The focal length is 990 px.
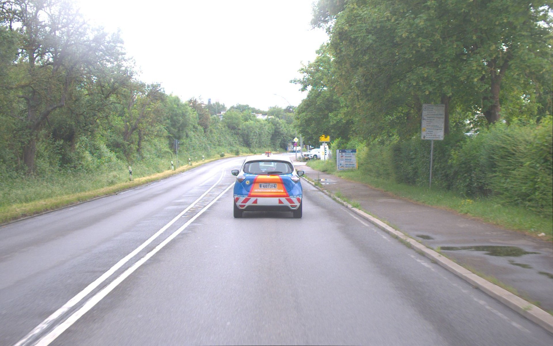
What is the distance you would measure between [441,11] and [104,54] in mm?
20841

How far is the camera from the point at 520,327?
28.0 ft

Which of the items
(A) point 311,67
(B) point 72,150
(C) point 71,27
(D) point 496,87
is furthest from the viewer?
(A) point 311,67

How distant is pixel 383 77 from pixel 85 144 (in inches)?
1105

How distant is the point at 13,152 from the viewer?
42.7 meters

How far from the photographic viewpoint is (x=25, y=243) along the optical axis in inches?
676

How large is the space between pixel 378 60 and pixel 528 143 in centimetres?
902

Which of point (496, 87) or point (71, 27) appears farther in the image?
point (71, 27)

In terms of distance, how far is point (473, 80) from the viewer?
31881mm

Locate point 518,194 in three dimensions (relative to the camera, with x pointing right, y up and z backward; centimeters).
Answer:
(606, -61, -2452)

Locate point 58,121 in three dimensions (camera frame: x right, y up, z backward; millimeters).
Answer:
(-11630, 2562, -53158)

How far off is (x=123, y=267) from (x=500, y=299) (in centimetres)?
499

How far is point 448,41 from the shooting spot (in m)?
30.2

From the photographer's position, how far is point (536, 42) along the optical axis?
2891 cm

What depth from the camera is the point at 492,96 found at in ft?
105

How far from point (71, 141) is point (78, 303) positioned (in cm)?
4580

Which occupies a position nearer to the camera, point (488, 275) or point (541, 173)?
point (488, 275)

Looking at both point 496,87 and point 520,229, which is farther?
point 496,87

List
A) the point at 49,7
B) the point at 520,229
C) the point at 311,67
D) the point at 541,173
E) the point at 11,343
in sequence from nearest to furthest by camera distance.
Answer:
1. the point at 11,343
2. the point at 520,229
3. the point at 541,173
4. the point at 49,7
5. the point at 311,67

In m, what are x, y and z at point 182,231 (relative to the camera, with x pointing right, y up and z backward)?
(-1.76, -1.17, -18.78)

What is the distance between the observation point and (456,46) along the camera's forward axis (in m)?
29.4

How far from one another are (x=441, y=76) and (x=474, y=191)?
11.6ft

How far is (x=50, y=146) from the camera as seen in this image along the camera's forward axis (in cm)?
4934
